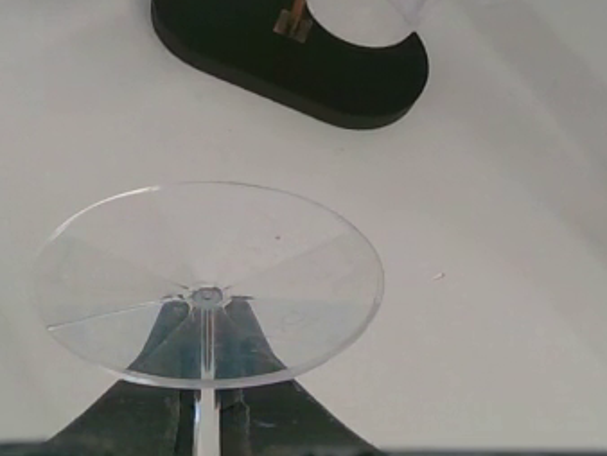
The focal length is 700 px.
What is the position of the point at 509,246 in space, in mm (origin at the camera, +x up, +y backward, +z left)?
(-13, -517, -145)

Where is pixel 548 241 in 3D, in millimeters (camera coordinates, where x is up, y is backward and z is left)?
(-10, -529, -176)

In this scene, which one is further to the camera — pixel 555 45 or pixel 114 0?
pixel 555 45

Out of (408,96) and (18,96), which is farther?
(408,96)

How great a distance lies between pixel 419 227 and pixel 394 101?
0.10 m

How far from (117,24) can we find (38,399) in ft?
0.93

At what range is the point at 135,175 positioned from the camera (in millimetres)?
461

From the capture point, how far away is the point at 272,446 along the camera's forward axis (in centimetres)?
7.5

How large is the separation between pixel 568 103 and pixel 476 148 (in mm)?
106

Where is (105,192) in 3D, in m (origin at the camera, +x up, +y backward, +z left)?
(0.023, -0.450, 0.131)

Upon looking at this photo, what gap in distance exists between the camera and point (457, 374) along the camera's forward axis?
0.46 meters

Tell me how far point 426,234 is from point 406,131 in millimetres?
85

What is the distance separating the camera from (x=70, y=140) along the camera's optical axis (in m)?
0.46

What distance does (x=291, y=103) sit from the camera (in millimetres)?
518

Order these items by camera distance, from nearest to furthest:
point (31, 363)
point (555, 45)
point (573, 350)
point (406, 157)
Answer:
point (31, 363) → point (573, 350) → point (406, 157) → point (555, 45)

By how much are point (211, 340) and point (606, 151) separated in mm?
538

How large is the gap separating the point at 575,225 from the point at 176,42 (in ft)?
1.06

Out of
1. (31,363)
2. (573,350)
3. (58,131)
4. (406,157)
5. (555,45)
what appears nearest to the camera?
(31,363)

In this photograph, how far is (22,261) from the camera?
1.356ft

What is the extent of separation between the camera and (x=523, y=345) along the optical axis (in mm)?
484

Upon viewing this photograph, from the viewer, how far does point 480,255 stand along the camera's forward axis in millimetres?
507

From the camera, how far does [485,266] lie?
0.50 metres

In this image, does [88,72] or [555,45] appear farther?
[555,45]
